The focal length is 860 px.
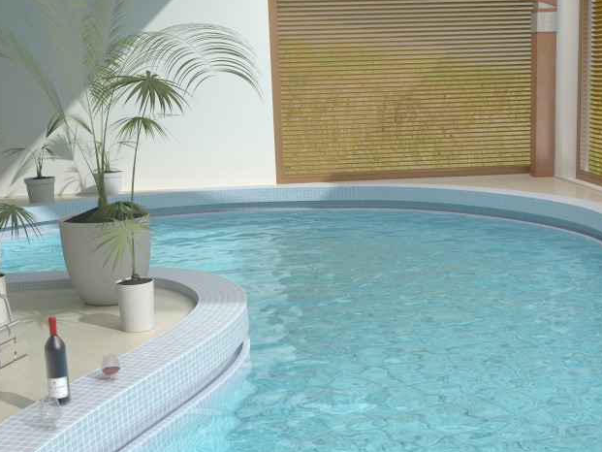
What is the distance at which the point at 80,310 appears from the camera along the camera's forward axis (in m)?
6.37

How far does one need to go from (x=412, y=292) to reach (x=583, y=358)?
214 centimetres

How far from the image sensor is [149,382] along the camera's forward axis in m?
4.64

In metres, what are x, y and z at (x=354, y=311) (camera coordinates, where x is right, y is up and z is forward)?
(0.43, -0.70, 6.96)

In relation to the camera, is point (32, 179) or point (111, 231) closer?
point (111, 231)

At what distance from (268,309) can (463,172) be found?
722 centimetres

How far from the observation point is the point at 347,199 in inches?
488

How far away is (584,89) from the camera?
12.5 m

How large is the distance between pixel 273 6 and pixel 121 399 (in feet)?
31.5

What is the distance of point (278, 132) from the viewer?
1336cm

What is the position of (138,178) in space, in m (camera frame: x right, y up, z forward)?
(-2.46, 0.71, 13.22)

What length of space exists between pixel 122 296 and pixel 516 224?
20.6ft

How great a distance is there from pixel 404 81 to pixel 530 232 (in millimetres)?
4389

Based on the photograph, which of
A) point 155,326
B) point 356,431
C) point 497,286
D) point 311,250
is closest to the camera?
point 356,431

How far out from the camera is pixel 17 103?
12959 mm

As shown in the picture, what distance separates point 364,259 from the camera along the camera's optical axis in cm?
895

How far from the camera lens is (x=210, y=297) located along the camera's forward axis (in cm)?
627

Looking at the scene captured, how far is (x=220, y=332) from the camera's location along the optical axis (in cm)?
541

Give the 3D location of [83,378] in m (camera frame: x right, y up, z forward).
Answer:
(-1.15, -0.81, 4.64)

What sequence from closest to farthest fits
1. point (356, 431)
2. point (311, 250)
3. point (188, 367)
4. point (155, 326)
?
point (356, 431)
point (188, 367)
point (155, 326)
point (311, 250)

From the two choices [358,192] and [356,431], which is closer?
[356,431]

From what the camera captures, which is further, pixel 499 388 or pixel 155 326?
pixel 155 326

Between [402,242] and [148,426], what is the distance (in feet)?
17.9
